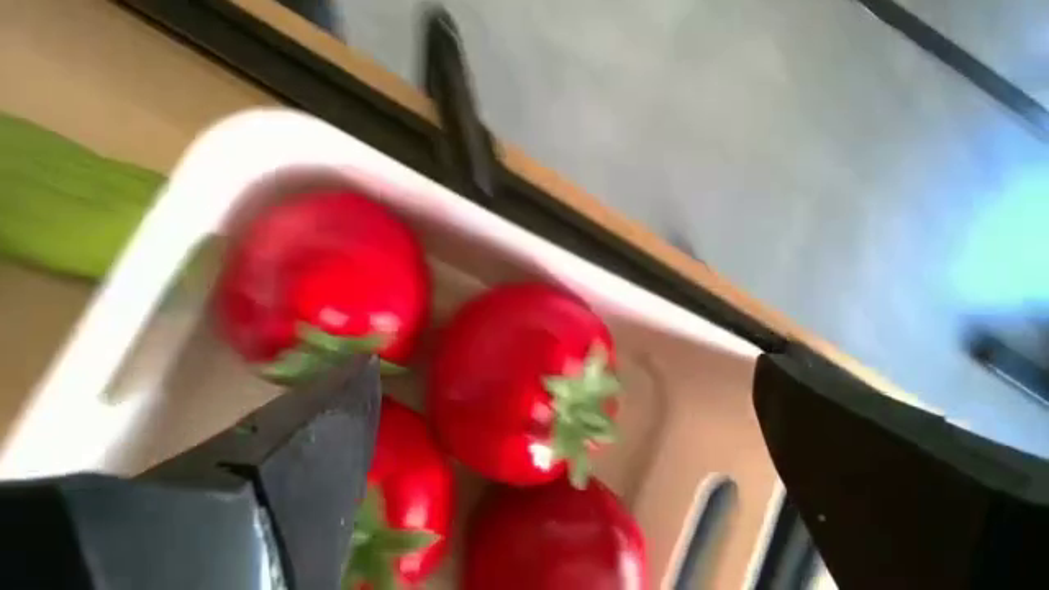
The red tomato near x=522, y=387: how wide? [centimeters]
6.5 cm
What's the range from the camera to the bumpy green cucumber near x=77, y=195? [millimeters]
167 mm
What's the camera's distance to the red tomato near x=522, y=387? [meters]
0.173 m
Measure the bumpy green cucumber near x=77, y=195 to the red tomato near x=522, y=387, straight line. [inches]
6.1 in
